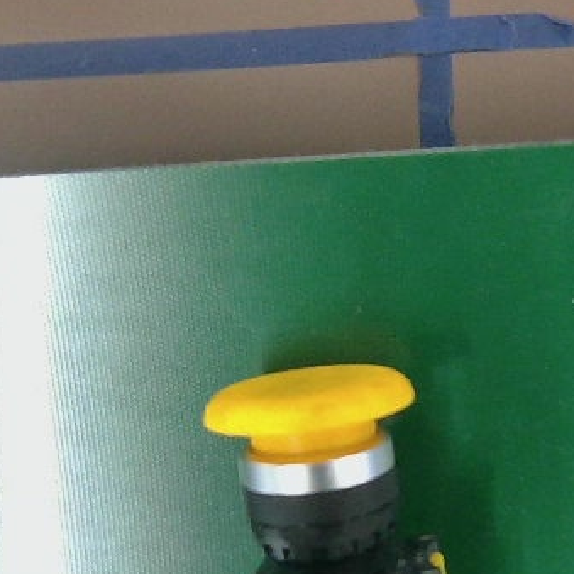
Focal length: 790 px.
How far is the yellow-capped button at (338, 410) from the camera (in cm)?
15.3
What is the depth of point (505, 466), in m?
0.168
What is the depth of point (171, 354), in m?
0.165
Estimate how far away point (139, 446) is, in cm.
16.8
